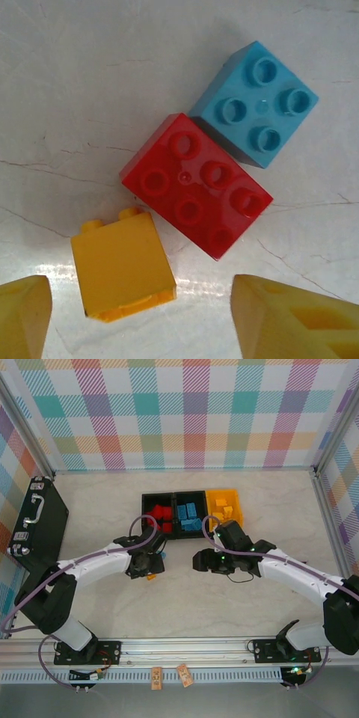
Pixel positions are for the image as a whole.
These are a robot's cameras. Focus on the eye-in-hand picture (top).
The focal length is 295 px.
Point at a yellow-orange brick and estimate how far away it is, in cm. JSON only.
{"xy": [123, 274], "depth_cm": 10.0}
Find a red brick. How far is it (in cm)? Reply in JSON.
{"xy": [196, 185], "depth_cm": 10.3}
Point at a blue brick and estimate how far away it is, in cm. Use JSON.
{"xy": [256, 103], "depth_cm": 10.0}
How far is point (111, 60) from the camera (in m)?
0.111
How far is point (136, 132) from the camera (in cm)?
11.7
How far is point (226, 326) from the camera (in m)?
0.138
